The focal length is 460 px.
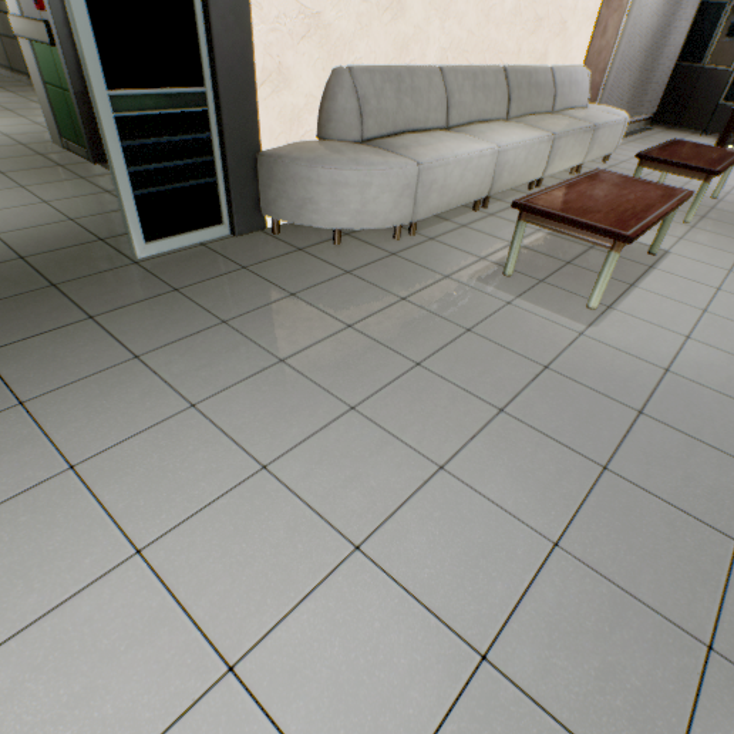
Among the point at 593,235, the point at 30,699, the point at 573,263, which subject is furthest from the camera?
the point at 573,263

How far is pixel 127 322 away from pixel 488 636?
91.2 inches

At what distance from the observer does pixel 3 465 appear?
172cm

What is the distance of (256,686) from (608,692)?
97cm

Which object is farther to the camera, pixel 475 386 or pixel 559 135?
pixel 559 135

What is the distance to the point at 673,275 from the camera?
11.8 feet

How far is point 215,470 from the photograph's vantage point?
5.78 feet

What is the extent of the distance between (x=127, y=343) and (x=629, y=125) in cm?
1087

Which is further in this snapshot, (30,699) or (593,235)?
(593,235)

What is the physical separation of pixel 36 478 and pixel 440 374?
1.75 metres

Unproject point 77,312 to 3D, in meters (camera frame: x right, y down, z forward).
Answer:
(-1.60, -0.30, 2.59)

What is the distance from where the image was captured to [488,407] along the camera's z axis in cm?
216

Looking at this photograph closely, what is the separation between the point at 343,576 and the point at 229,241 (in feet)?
9.17

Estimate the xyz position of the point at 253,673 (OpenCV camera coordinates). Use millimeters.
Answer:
(-305, 832, 1216)

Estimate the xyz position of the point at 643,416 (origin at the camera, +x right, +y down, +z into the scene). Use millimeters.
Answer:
(1354, 242, 2177)

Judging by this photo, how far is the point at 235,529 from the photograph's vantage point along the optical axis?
156 centimetres

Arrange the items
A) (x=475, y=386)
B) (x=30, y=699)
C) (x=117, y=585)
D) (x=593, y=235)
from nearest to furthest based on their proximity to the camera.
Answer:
(x=30, y=699), (x=117, y=585), (x=475, y=386), (x=593, y=235)

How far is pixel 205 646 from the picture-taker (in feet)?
4.15

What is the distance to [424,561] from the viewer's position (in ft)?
4.94

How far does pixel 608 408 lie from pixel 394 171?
221 centimetres

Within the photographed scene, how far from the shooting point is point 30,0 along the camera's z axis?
4311 millimetres

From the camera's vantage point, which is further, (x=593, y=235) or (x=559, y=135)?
(x=559, y=135)

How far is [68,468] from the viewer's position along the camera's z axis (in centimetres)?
173
